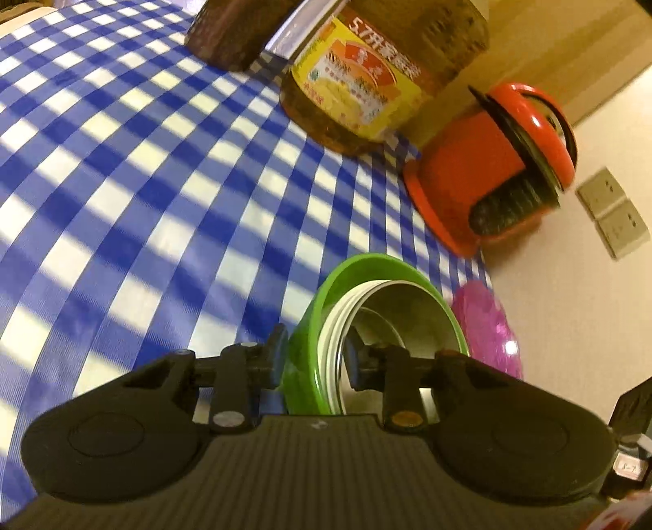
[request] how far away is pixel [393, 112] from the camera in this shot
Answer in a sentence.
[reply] The camera is separated from pixel [393, 112] by 32.6 centimetres.
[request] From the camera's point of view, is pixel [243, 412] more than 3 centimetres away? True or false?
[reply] true
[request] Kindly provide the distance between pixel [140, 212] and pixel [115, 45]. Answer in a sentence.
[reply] The real-world distance between pixel [140, 212] and pixel [115, 45] is approximately 24.9 centimetres.
